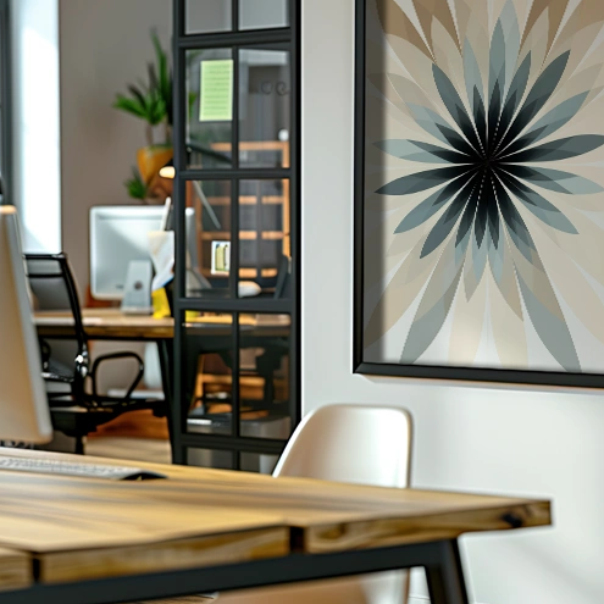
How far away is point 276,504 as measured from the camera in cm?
230

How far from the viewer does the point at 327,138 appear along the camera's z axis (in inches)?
182

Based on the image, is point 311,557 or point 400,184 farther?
point 400,184

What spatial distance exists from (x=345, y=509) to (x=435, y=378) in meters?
2.21

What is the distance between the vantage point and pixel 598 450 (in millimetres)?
4154

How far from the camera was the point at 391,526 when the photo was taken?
7.20ft

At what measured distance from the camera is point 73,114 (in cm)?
953

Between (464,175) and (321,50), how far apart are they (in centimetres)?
64

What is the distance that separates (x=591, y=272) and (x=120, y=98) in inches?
230

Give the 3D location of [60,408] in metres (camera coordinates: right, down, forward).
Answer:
(-1.10, 0.48, 6.82)

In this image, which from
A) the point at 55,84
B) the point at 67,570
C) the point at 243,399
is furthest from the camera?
the point at 55,84

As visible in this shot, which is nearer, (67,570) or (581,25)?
(67,570)

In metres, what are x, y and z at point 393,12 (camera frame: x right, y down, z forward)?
(0.27, -0.86, 4.48)

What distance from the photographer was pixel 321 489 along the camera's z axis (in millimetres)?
2487

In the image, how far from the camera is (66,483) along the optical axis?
2527 millimetres

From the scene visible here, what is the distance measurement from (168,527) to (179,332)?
304 cm

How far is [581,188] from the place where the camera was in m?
4.17

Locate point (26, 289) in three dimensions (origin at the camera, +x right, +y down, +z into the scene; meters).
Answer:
(-0.44, -0.02, 2.41)

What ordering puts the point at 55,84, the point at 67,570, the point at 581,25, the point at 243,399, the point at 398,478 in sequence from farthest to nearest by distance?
the point at 55,84
the point at 243,399
the point at 581,25
the point at 398,478
the point at 67,570

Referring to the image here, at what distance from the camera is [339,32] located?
15.1ft

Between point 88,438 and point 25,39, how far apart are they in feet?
8.61

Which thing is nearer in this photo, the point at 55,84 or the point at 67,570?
the point at 67,570

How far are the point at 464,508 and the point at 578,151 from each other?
82.9 inches
